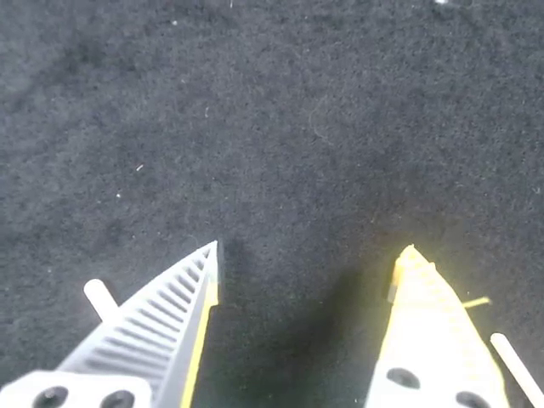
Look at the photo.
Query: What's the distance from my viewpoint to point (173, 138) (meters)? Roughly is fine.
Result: 0.13 m
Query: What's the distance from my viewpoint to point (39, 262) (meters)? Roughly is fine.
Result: 0.13 m
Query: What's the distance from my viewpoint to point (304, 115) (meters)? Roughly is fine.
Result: 0.14 m
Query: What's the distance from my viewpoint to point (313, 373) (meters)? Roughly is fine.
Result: 0.16 m
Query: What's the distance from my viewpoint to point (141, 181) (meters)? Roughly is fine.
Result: 0.13 m
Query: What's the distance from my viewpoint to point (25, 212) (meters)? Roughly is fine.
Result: 0.13 m
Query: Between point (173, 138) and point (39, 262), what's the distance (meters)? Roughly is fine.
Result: 0.06 m
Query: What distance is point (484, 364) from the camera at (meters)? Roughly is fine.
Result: 0.08 m
